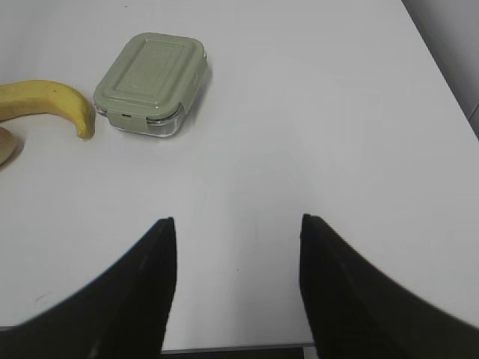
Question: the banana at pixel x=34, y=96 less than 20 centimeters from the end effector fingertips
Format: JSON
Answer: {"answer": false}

